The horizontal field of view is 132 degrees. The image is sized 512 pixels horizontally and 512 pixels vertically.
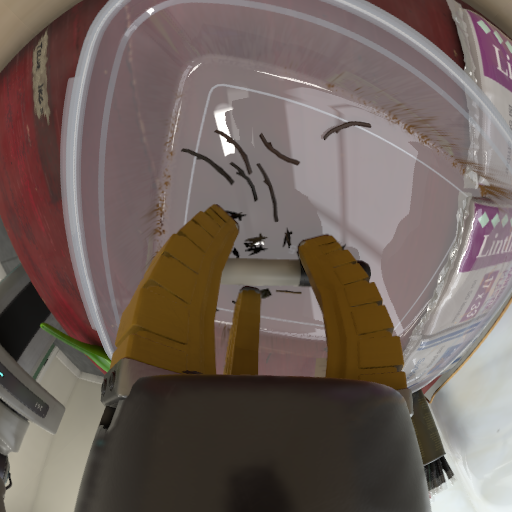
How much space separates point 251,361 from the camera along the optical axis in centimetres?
10.6

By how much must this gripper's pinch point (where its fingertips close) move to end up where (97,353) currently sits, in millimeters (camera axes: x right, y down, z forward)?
(-194, 114, 67)

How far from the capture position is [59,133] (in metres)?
0.097

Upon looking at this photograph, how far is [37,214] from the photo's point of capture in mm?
127

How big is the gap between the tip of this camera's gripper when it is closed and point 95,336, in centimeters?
23.0

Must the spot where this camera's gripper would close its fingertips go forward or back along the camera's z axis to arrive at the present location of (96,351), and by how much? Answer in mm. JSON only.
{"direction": "forward", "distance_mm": 68}

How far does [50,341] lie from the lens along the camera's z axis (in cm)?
46.6

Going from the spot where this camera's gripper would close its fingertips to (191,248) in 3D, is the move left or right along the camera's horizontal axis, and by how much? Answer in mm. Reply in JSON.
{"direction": "left", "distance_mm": 26}

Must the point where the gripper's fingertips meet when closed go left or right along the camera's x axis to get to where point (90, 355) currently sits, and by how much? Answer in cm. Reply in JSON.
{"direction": "left", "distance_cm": 21.4}

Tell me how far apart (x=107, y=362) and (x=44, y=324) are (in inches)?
4.18

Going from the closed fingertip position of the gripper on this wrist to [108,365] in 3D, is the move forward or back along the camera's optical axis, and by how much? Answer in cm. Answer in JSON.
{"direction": "forward", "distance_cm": 9.6}

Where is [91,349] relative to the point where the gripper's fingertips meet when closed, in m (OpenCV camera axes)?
(-0.201, 0.109, 0.064)

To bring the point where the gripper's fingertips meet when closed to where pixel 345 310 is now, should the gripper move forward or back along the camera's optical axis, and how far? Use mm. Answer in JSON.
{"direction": "back", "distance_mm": 59}

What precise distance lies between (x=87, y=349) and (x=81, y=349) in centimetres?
1.4

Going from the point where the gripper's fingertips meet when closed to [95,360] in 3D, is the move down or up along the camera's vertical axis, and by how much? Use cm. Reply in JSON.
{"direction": "down", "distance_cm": 13.3}

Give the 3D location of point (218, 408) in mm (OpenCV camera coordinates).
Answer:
(-5, 21, 25)

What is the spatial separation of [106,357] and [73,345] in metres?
0.045

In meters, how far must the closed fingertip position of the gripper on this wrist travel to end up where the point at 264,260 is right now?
0.002

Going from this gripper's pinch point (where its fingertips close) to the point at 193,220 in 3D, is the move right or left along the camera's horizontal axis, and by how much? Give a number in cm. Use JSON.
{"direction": "left", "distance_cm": 3.0}

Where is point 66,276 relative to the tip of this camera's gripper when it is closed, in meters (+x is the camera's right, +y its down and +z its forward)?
(-0.189, 0.016, 0.026)
